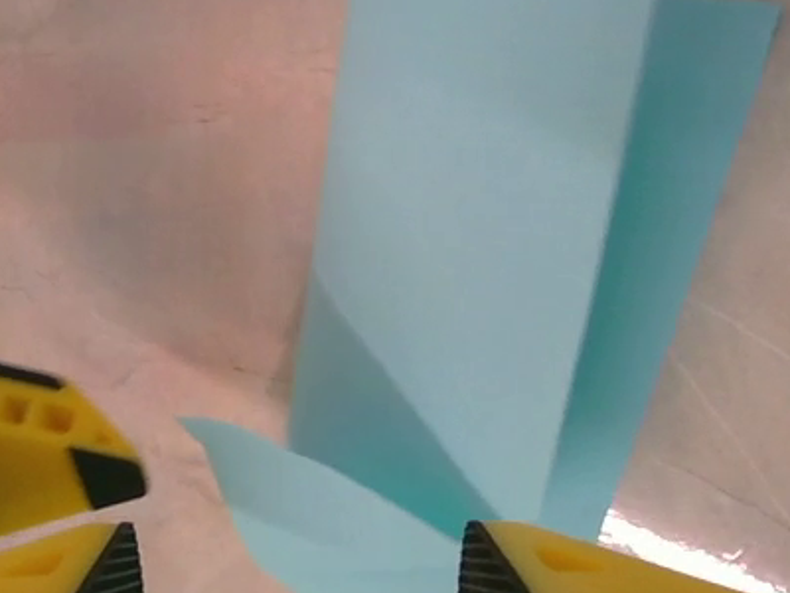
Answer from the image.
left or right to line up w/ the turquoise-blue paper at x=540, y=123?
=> right
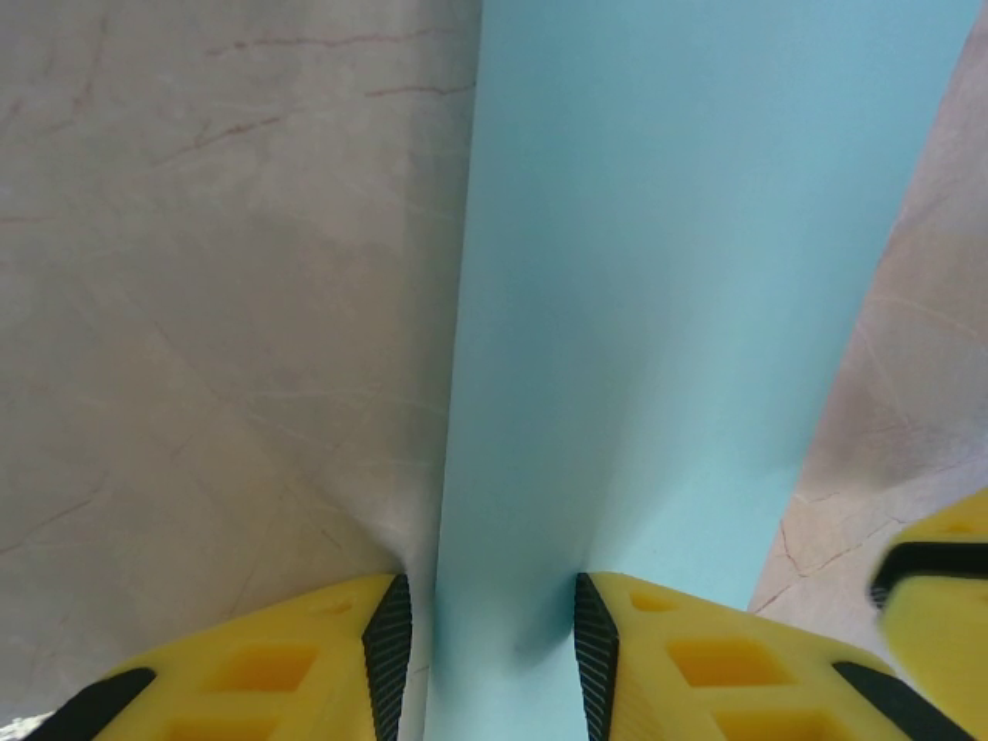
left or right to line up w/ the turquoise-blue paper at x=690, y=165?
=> right
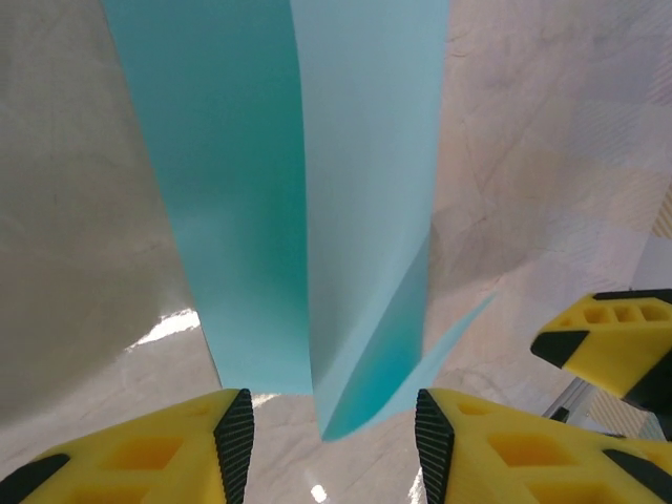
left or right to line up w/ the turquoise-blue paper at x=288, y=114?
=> left
